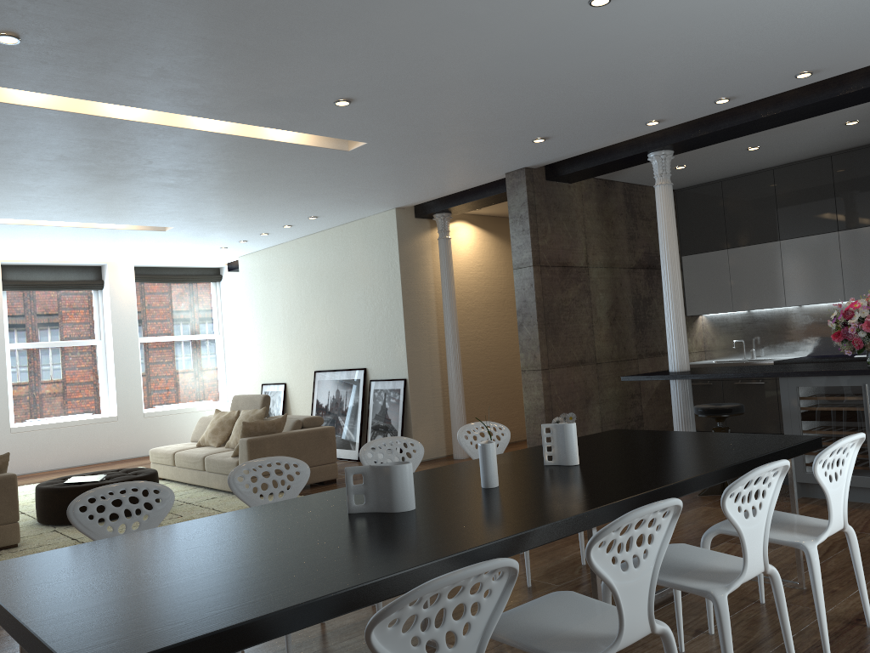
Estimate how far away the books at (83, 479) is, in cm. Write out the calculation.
Endpoints: (64, 480), (105, 477)
Physical size ≈ 36.4 cm
Size in the image = √((105 − 64)² + (480 − 477)²) = 41 px
Focal length ≈ 750 px
Distance = focal length × physical size ÷ size in the image = 750 × 36.4 ÷ 41 = 665.9 cm
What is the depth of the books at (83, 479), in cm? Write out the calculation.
Endpoints: (65, 480), (105, 477)
Physical size ≈ 36.4 cm
Size in the image = √((105 − 65)² + (480 − 477)²) = 40 px
Distance = focal length × physical size ÷ size in the image = 750 × 36.4 ÷ 40 = 682.5 cm
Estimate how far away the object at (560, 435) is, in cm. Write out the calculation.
Endpoints: (562, 413), (562, 465)
Physical size ≈ 23.6 cm
Size in the image = 465 − 413 = 52 px
Distance = focal length × physical size ÷ size in the image = 750 × 23.6 ÷ 52 = 340.4 cm
